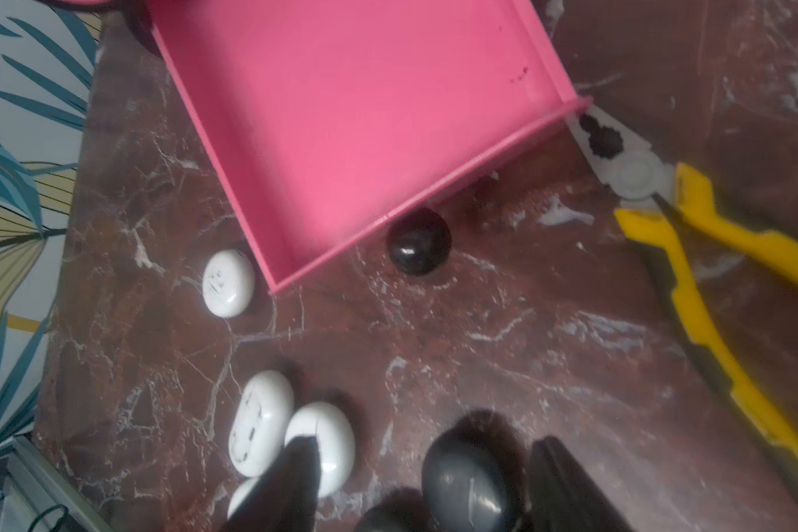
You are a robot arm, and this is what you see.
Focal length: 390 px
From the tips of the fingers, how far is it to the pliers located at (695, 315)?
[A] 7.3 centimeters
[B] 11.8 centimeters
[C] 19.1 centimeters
B
